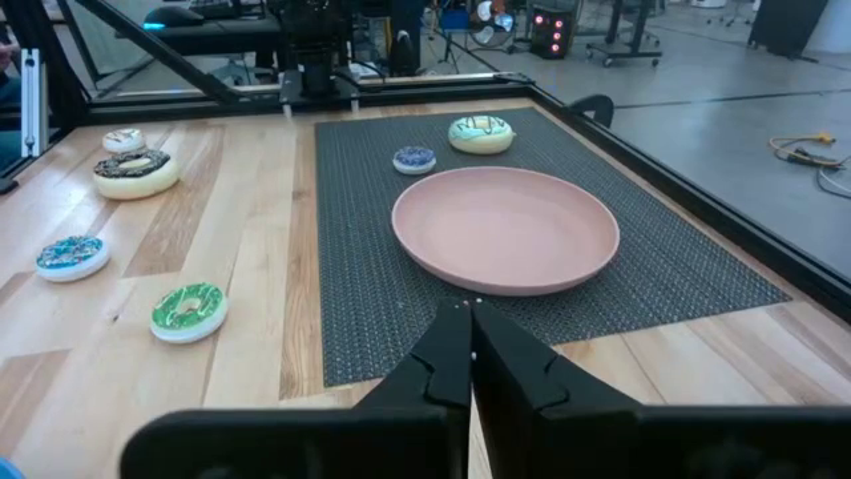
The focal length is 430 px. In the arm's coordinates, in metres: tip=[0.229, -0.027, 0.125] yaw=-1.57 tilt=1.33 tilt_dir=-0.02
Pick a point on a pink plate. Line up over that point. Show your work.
Pink plate: at (503, 228)
Where the gripper would land: below the picture
Error right in the picture ≈ 0.068 m
Error up in the picture ≈ 0.261 m
Picture right, in the arm's axes = (cos(yaw), sin(yaw)) = (cos(-1.57), sin(-1.57)) = (0.001, -1.000)
Picture up, in the arm's axes = (-sin(yaw), cos(yaw)) = (1.000, 0.001)
Move = error right × picture right + error up × picture up = 0.068 × (0.001, -1.000) + 0.261 × (1.000, 0.001) = (0.261, -0.068) m
Goal = tip + move = (0.229, -0.027) + (0.261, -0.068) = (0.490, -0.095) m
Length of the move = √(0.261² + (-0.068)²) = 0.270 m
Lined up before moving (within 0.02 m)? 0.270 ≥ 0.02, so no
